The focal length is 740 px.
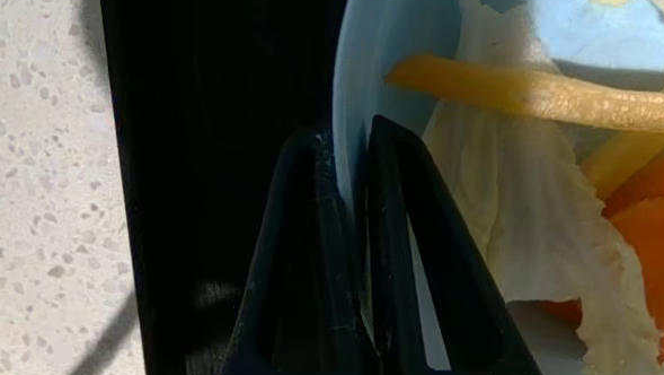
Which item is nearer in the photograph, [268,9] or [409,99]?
[409,99]

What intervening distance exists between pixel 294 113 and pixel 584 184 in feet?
0.23

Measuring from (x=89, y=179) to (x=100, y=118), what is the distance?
1.7 centimetres

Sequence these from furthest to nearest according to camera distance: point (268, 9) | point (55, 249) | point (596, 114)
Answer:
point (55, 249), point (268, 9), point (596, 114)

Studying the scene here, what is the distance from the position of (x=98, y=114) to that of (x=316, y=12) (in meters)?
0.06

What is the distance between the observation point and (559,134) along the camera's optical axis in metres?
0.13

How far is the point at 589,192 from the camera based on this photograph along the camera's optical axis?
5.15 inches

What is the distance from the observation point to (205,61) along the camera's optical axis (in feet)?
0.57

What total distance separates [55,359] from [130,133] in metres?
0.08

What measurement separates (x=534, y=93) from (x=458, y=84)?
1.3 centimetres

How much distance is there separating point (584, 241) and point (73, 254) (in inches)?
5.36

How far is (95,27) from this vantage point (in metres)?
0.18

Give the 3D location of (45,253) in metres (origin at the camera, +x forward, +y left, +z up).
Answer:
(0.203, 0.081, -0.019)

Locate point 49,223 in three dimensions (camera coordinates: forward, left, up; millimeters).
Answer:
(200, 78, -10)

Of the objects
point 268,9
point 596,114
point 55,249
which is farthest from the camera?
point 55,249

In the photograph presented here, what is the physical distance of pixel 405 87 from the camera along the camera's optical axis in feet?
0.44

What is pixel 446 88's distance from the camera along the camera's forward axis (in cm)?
13.1

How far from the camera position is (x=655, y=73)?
140mm

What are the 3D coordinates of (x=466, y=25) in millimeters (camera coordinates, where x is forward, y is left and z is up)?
(136, -24, 30)

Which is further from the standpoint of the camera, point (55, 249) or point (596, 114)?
point (55, 249)

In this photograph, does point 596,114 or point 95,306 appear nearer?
point 596,114

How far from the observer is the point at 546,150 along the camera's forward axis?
0.13 meters

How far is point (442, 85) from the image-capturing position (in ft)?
0.43
